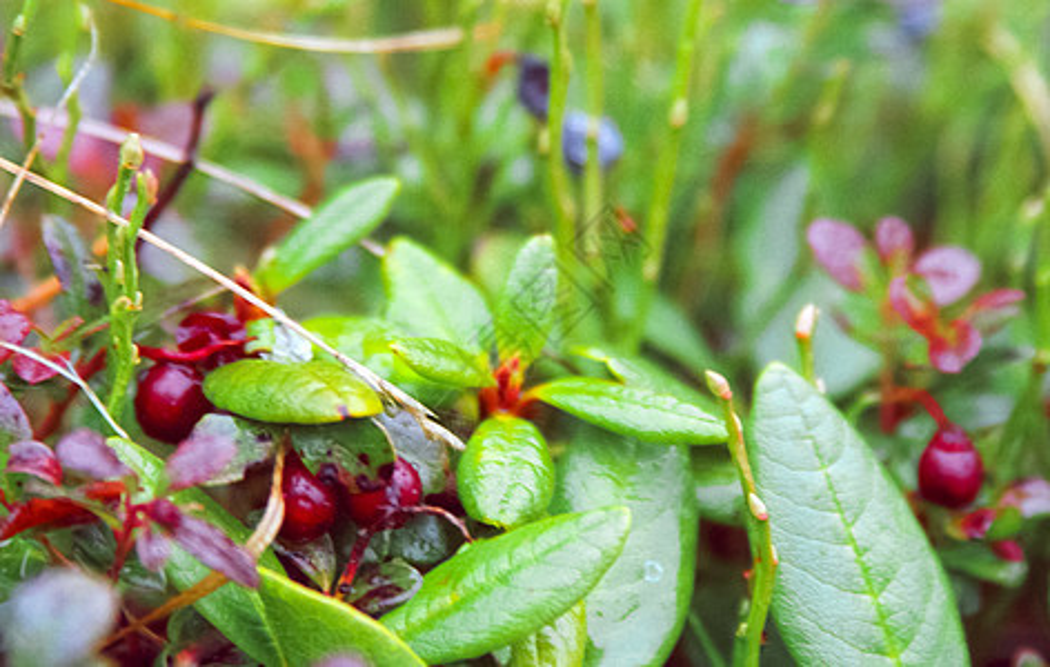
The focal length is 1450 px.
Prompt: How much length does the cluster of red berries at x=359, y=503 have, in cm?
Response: approximately 1.4 cm

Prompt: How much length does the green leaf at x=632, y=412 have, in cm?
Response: approximately 2.1 cm

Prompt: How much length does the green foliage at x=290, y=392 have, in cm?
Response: approximately 1.8 cm

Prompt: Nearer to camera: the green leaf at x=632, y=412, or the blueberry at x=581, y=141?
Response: the green leaf

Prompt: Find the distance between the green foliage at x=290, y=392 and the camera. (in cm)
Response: approximately 14.4 cm

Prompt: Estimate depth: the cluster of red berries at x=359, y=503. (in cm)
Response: approximately 14.8 cm

